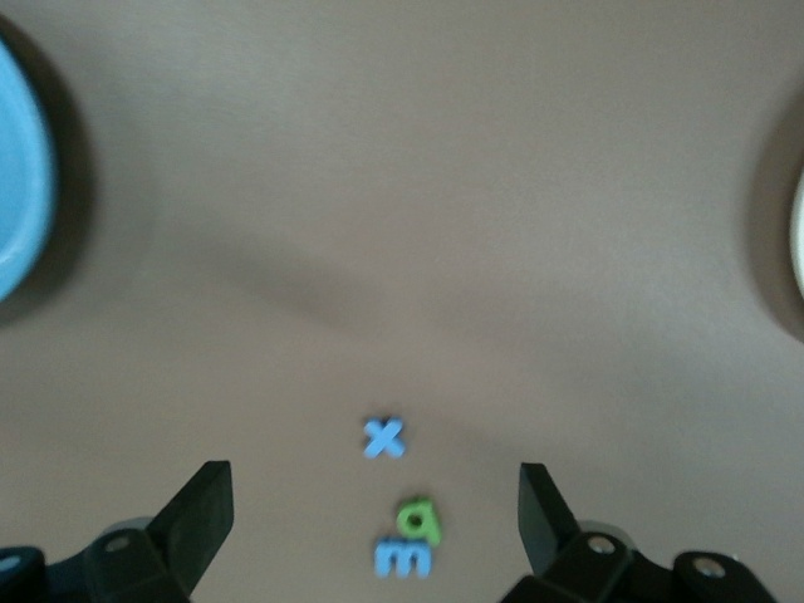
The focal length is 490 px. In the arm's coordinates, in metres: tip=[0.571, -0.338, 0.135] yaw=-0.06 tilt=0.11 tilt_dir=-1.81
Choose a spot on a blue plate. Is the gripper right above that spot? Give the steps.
Blue plate: at (27, 143)
Spot straight below the gripper: (393, 363)
Gap right in the image ≈ -0.194 m
Gap up in the image ≈ 0.134 m
Image right, in the arm's axes = (cos(yaw), sin(yaw)) = (cos(-0.06), sin(-0.06)) = (0.998, -0.060)
Image up, in the arm's axes = (-sin(yaw), cos(yaw)) = (0.060, 0.998)
Move = gap right × image right + gap up × image up = -0.194 × (0.998, -0.060) + 0.134 × (0.060, 0.998) = (-0.186, 0.145) m
New position = tip + move = (0.571, -0.338) + (-0.186, 0.145) = (0.385, -0.193) m
Length of the move = √((-0.186)² + 0.145²) = 0.236 m
Lined up (within 0.02 m)? 0.236 ≥ 0.02, so no
